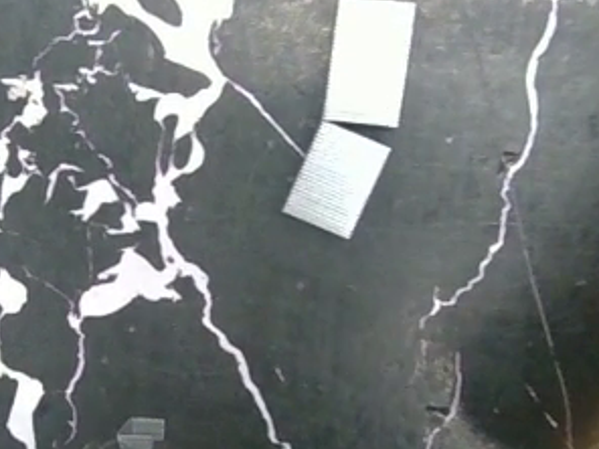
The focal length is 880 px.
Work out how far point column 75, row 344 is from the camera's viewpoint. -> about 162 mm
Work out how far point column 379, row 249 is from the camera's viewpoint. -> about 160 mm
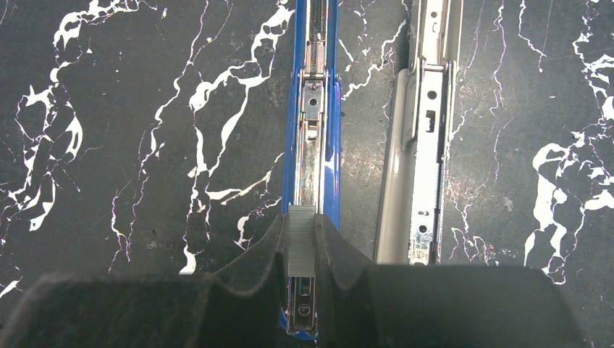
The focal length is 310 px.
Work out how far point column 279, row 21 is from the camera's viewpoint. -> about 203 mm
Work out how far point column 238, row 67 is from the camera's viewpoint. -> about 202 mm
